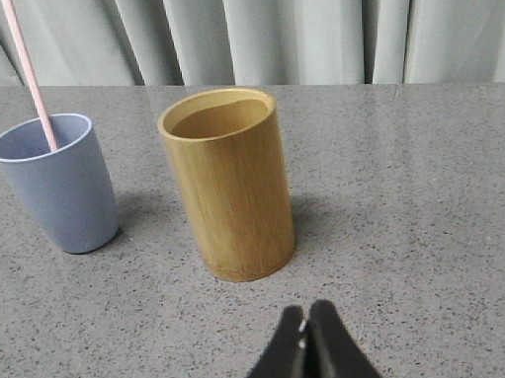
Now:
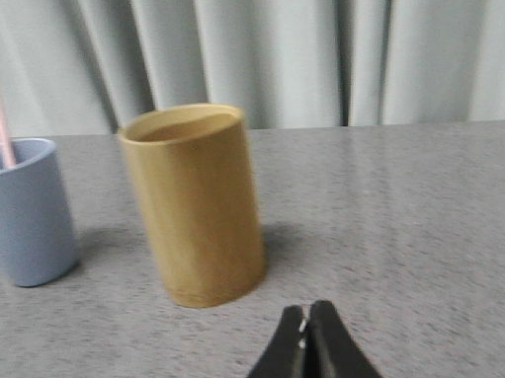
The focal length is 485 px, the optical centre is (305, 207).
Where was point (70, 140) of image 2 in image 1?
[94, 91]
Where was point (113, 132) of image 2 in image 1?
[136, 84]
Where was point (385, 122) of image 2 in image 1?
[409, 81]
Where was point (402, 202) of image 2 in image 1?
[425, 176]
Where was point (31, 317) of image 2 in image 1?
[83, 285]
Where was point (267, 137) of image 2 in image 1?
[290, 95]
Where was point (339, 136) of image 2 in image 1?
[362, 96]
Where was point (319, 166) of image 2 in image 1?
[343, 131]
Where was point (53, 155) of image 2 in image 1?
[92, 132]
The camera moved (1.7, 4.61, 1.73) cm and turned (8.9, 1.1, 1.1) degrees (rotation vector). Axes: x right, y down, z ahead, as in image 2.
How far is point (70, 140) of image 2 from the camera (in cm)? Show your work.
Match in image 1: (94, 91)
Lens distortion: small
Corrected for the turn = (94, 91) rotated by (-8.9, -1.1, -1.1) degrees = (87, 172)
Disparity in y = 172 - 140 = 32 px
Pixels from centre = 172 - 207 = -35 px
Depth = (focal length × move down - pixels from centre × move ahead) / disparity = (485 × 4.61 - (-35) × 1.73) / 32 = (2235.85 - (-60.55)) / 32 = 2296.4 / 32 = 71.8 cm
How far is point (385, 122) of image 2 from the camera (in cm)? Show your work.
Match in image 1: (409, 81)
Lens distortion: small
Corrected for the turn = (409, 81) rotated by (-8.9, -1.1, -1.1) degrees = (395, 157)
Disparity in y = 157 - 122 = 35 px
Pixels from centre = 157 - 207 = -50 px
Depth = (focal length × move down - pixels from centre × move ahead) / disparity = (485 × 4.61 - (-50) × 1.73) / 35 = (2235.85 - (-86.5)) / 35 = 2322.35 / 35 = 66.4 cm
